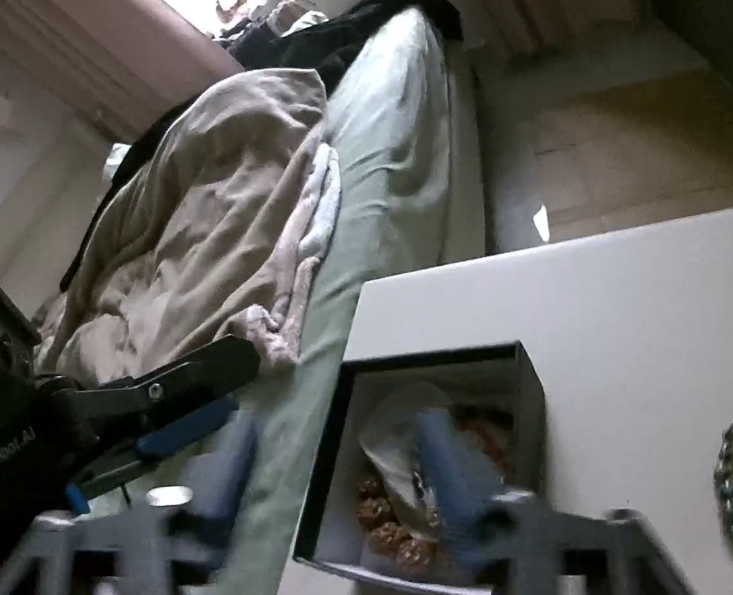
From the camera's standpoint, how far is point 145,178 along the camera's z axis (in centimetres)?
66.1

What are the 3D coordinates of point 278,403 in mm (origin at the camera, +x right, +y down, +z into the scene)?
(-75, 91, 331)

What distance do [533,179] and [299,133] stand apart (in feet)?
2.107

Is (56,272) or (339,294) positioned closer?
(339,294)

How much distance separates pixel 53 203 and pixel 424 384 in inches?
92.60

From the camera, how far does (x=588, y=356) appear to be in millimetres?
199

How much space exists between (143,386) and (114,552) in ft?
0.191

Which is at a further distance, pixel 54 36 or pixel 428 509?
pixel 54 36

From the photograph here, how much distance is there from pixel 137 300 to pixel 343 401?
51.6 cm

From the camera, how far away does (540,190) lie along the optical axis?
89.4 cm

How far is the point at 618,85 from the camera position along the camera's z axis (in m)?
0.903

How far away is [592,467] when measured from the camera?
6.51 inches

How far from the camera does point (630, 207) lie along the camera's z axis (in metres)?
0.709

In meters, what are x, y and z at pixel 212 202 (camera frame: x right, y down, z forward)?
(-0.206, -0.131, 0.505)

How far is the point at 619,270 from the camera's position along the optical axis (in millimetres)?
213

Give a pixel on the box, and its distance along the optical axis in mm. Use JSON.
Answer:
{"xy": [325, 456], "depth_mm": 200}

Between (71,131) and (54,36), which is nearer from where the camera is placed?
(54,36)

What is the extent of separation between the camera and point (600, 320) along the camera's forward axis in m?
0.206
